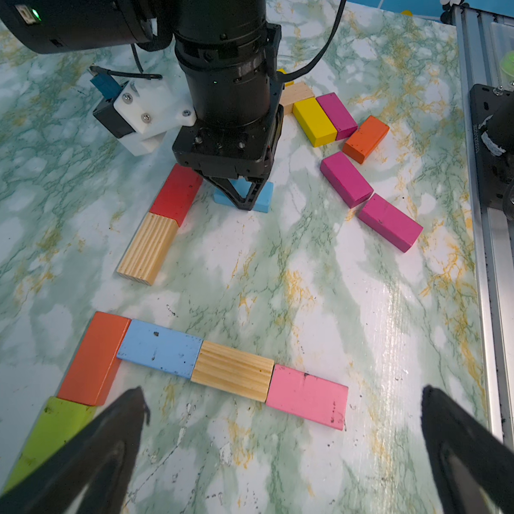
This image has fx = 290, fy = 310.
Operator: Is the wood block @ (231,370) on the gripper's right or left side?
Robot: left
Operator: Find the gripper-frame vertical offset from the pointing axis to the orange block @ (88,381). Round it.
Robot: down: 9 centimeters
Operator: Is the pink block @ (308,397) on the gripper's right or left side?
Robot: right
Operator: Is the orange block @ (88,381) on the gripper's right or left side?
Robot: left
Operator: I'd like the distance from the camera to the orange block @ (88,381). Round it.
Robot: 21 centimeters
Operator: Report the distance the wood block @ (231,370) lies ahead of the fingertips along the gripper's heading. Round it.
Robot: 10 centimeters
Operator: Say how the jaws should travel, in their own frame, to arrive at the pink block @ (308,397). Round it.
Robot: right: 2 centimeters, down: 11 centimeters and forward: 8 centimeters
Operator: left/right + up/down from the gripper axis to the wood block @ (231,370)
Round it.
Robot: left: 4 centimeters and down: 10 centimeters
